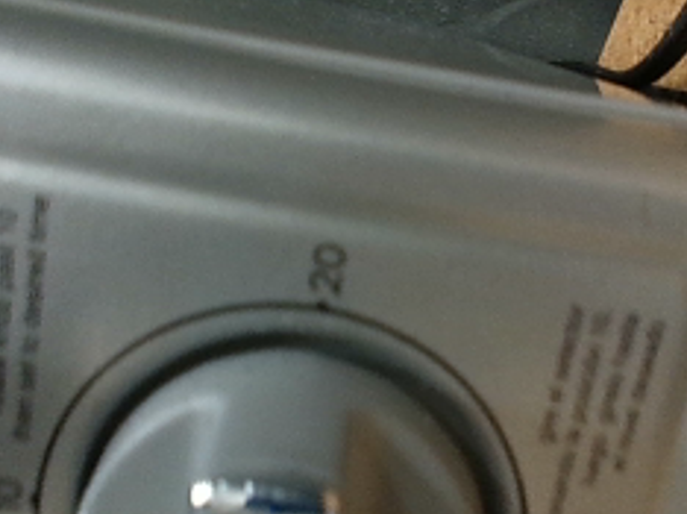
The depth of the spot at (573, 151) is 0.072 m.
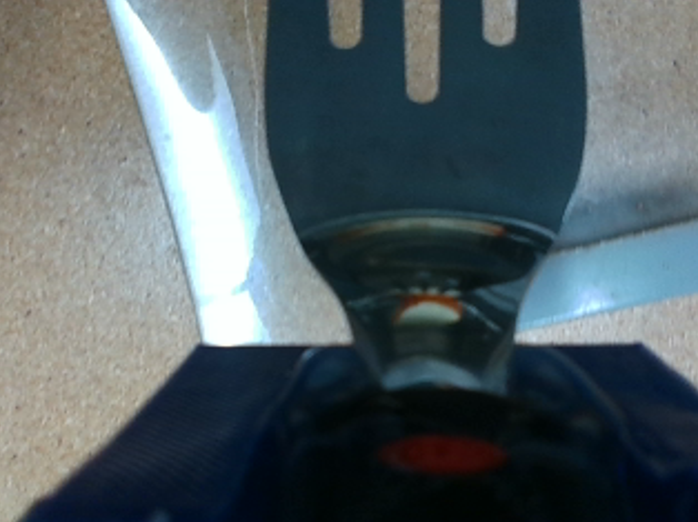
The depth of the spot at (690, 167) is 0.270 m.
